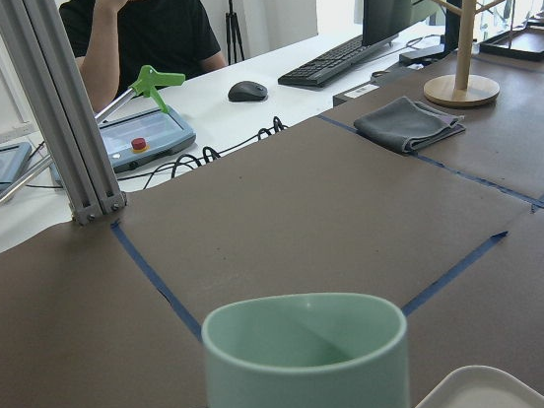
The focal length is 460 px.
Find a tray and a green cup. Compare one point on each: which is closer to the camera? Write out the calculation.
Tray: at (476, 392), depth ≈ 34.5 cm
Green cup: at (309, 356), depth ≈ 17.5 cm
Compare the depths: 17.5 < 34.5
Answer: green cup
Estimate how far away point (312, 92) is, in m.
1.20
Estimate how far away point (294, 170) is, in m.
0.67
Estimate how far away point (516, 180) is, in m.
0.58
